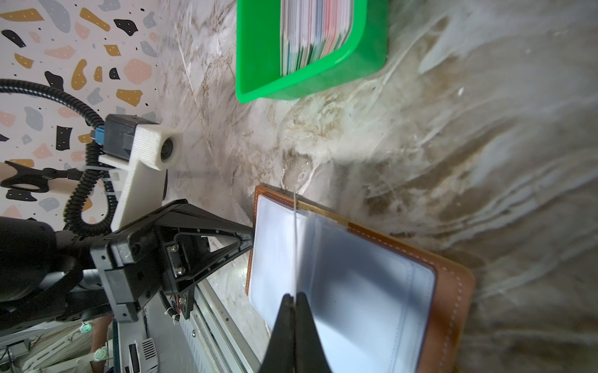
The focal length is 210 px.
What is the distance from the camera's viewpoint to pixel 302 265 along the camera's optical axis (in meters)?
0.150

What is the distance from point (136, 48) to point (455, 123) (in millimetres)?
710

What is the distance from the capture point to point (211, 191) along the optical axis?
278 mm

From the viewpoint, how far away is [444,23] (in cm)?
9.1

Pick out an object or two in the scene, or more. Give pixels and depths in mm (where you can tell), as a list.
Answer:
- card (294, 241): 153 mm
- clear sleeves (356, 283)

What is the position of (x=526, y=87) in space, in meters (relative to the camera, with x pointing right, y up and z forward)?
(0.082, 0.032, 0.074)

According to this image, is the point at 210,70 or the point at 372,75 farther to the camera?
the point at 210,70

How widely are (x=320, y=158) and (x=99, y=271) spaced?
17.3cm

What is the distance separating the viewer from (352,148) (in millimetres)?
125

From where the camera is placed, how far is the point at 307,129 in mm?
151

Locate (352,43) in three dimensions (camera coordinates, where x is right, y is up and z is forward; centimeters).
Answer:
(2.2, 5.0, 7.8)

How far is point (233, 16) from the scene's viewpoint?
22.7cm

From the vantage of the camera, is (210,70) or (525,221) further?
(210,70)

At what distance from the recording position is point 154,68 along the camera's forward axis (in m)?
0.561

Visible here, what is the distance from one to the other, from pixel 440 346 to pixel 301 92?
0.459ft

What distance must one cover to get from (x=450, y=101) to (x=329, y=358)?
14.9 cm

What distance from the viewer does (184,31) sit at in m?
0.345

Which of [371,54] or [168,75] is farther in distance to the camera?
[168,75]
